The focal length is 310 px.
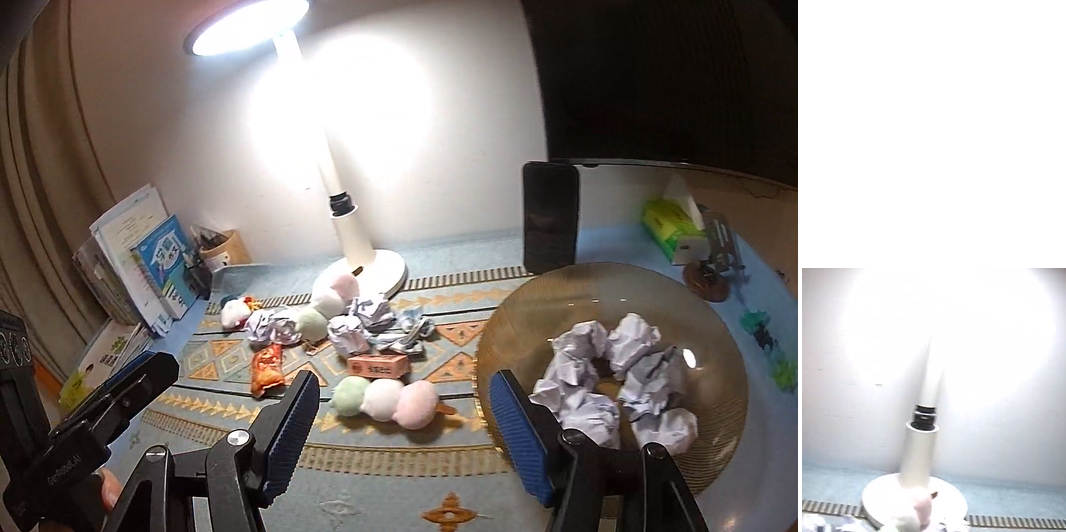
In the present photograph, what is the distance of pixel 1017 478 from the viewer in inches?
21.00

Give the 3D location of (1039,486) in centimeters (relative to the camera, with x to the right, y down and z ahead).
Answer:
(19.6, 16.2, 53.8)

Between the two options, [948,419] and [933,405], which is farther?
[948,419]

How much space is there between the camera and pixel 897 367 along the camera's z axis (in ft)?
1.578

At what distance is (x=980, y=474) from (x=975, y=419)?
0.334 feet

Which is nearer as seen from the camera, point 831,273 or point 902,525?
point 902,525

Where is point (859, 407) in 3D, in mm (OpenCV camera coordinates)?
(-120, 6, 492)

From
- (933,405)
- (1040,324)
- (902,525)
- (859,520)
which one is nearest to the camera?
(902,525)

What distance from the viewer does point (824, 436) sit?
0.497 metres

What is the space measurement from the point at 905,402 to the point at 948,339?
0.448ft

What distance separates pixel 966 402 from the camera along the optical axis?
0.497 meters

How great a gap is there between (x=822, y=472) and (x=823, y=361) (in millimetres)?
176

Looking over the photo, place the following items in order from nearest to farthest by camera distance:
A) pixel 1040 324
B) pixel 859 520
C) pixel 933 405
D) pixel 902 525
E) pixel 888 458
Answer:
pixel 902 525, pixel 859 520, pixel 933 405, pixel 1040 324, pixel 888 458

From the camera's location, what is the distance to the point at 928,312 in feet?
1.512

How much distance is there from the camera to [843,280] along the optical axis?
445 mm

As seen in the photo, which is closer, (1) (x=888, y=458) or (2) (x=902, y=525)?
(2) (x=902, y=525)

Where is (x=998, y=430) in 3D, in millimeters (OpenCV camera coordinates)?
(108, 50, 510)

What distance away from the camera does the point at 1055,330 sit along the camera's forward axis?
0.470m

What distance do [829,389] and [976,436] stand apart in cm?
25.7

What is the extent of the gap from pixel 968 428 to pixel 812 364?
0.917 feet

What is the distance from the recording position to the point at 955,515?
0.403 metres

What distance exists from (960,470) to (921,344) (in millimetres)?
222

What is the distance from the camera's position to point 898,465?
51.7 centimetres
